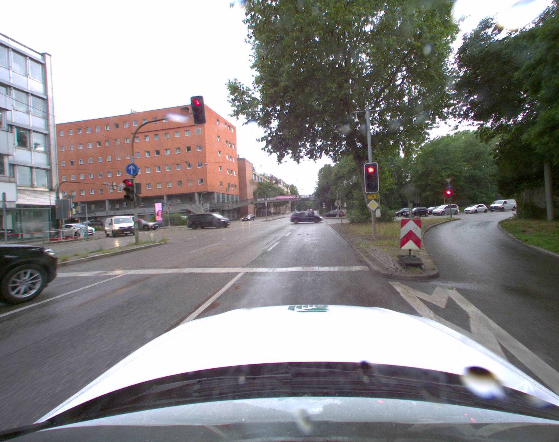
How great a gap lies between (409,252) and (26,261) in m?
9.34

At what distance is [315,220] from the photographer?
31.6 meters

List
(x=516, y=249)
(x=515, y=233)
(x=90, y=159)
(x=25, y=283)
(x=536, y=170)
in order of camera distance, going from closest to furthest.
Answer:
(x=25, y=283)
(x=516, y=249)
(x=515, y=233)
(x=536, y=170)
(x=90, y=159)

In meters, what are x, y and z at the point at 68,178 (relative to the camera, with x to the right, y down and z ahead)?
(-54.19, -11.19, 70.26)

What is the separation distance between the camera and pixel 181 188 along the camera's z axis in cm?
6156

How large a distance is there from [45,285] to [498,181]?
29.1 m

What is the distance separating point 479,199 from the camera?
178 ft

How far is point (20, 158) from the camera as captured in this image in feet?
83.5

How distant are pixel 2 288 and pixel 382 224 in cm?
1907

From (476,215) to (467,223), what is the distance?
1376 centimetres

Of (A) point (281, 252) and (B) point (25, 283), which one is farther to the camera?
(A) point (281, 252)

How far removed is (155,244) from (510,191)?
28.6m

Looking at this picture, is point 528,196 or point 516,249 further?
point 528,196

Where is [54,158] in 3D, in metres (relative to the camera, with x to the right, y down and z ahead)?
(-22.80, -6.42, 27.75)

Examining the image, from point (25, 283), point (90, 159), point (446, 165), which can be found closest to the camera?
point (25, 283)

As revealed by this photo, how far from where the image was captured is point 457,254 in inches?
306

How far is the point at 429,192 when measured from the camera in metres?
52.5

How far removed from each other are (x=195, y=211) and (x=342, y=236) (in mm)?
49133

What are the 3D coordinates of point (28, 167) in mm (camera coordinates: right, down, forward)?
(-23576, -5039, 26029)

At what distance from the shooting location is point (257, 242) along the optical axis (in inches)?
503

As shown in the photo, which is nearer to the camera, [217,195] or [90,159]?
[217,195]

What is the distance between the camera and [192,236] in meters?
18.9

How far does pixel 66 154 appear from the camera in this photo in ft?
231
